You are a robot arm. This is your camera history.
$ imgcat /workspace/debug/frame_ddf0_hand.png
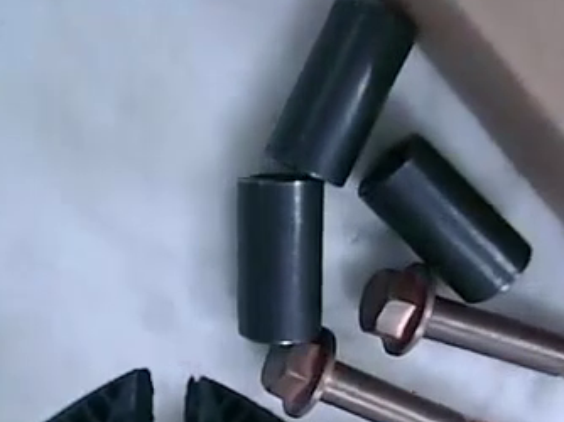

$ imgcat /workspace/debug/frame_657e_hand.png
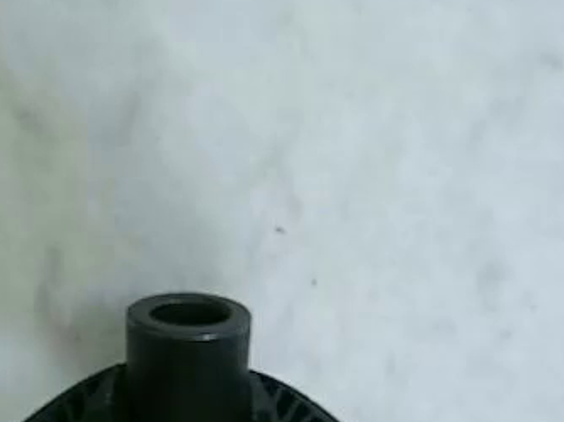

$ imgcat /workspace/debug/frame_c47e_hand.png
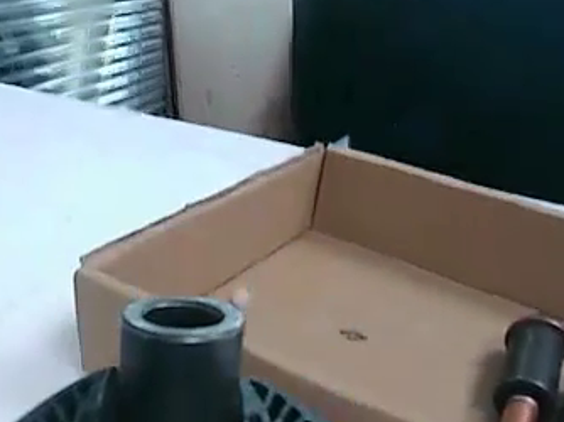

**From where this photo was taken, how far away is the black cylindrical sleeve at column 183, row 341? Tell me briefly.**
Around 11 centimetres.

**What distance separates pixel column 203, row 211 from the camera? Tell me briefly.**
30 centimetres from the camera.

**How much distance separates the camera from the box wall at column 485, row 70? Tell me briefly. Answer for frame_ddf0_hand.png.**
14 centimetres from the camera.

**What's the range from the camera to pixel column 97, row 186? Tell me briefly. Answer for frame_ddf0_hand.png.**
17 centimetres or so.

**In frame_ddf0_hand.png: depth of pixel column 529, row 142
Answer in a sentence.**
Its depth is about 15 centimetres.

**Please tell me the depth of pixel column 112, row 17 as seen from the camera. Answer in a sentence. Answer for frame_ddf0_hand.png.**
The depth is 17 centimetres.

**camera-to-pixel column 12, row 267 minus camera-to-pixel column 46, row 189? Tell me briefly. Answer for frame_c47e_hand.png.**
Estimated -10 centimetres.

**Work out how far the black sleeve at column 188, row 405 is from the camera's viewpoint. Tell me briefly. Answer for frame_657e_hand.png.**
About 11 centimetres from the camera.

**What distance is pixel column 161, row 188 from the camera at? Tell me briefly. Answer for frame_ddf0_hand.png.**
Approximately 17 centimetres.

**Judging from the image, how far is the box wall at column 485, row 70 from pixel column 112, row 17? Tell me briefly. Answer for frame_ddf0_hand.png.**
Around 8 centimetres.

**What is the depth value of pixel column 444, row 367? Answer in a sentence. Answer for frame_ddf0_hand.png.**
Its depth is about 18 centimetres.

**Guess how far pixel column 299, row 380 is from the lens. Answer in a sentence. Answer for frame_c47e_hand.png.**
Pixel column 299, row 380 sits about 20 centimetres away.

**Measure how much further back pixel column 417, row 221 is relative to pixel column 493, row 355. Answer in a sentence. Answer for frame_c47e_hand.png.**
My estimate is 5 centimetres.

